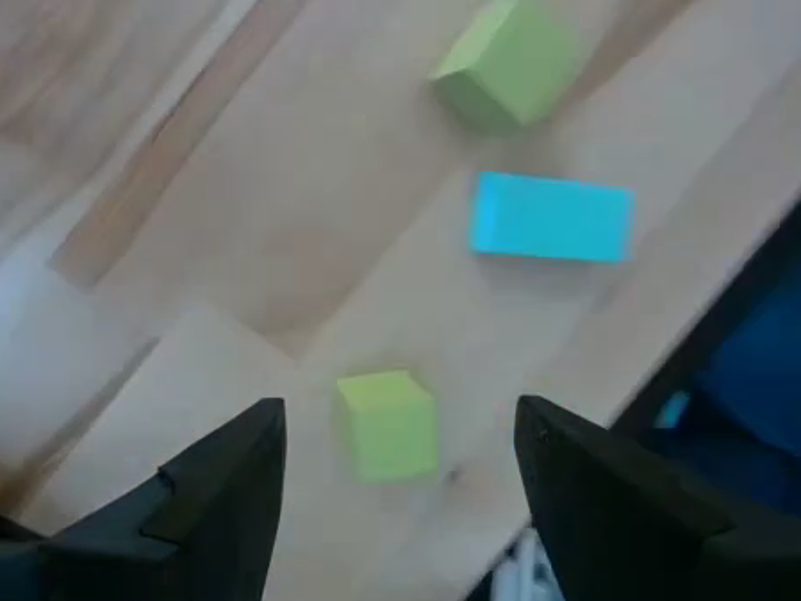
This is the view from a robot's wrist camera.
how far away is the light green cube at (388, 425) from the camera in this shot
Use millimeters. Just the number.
203
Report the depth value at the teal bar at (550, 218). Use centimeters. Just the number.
21.4
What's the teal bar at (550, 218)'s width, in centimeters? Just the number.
2.9
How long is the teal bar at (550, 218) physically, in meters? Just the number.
0.062
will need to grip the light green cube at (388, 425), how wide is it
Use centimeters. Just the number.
3.3
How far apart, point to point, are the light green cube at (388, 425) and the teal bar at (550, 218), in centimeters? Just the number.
9.7
